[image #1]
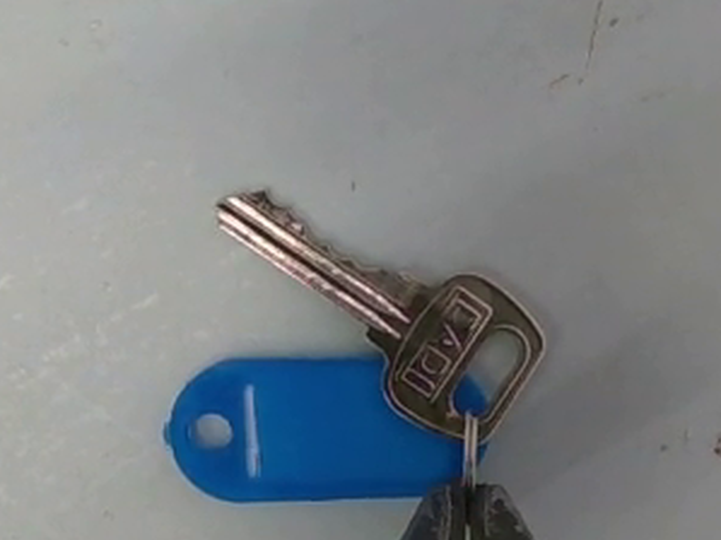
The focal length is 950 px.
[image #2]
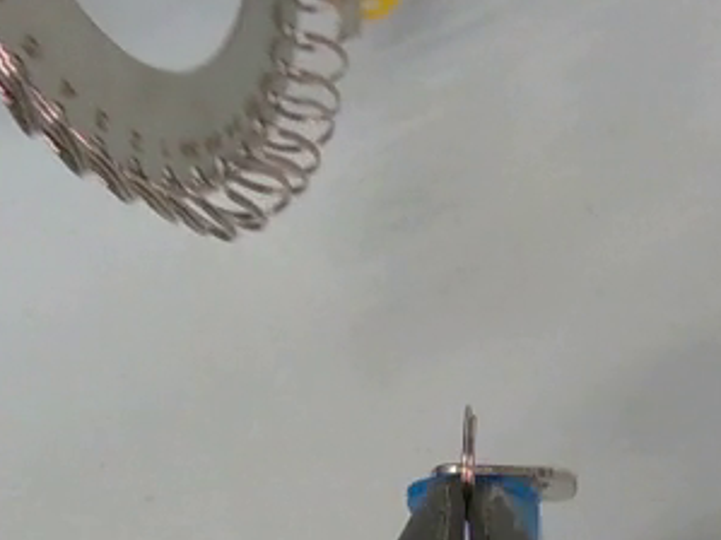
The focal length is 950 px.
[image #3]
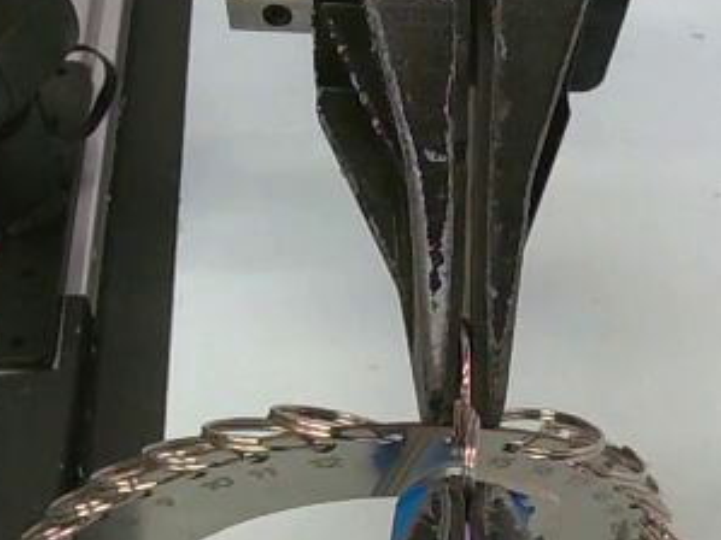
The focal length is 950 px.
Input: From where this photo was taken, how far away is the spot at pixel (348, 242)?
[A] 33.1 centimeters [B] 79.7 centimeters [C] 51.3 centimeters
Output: [C]
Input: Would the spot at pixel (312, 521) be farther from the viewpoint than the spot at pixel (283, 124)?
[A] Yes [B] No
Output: [B]
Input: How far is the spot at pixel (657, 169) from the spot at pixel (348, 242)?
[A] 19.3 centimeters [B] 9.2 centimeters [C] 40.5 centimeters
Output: [A]
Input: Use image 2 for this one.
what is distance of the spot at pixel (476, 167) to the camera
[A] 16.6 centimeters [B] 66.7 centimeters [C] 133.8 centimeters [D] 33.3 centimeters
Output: [D]
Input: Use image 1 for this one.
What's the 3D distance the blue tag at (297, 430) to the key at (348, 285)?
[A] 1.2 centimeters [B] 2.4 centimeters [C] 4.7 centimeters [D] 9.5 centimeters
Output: [B]
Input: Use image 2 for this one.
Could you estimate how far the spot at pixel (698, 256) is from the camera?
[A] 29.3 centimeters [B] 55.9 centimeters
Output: [A]
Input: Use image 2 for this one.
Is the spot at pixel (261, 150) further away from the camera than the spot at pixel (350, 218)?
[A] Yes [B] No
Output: [B]
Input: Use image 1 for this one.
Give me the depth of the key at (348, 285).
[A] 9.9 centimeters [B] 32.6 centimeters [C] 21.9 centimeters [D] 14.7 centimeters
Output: [D]
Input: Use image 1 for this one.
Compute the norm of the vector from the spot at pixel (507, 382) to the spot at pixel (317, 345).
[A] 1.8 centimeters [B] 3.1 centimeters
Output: [B]
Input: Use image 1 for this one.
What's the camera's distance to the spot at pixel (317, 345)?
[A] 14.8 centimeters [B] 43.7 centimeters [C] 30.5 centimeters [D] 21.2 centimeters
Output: [A]
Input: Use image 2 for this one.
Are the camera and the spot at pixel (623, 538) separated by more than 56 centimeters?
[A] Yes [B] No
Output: [B]
